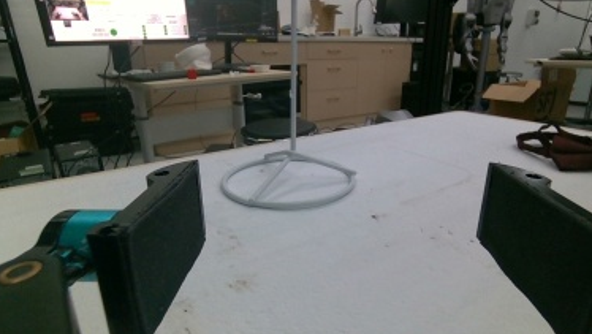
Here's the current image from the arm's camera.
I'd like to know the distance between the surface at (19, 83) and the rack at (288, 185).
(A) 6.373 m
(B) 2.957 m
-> (B) 2.957 m
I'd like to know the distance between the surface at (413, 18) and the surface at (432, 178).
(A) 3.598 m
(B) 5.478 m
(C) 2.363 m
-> (A) 3.598 m
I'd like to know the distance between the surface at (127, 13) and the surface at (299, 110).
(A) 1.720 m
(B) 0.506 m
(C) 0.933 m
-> (A) 1.720 m
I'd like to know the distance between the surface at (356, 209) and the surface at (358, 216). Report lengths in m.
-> 0.013 m
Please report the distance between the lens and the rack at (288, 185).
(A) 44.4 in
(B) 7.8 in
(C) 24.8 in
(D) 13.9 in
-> (D) 13.9 in
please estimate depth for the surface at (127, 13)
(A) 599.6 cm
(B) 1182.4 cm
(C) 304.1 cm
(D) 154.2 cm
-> (D) 154.2 cm
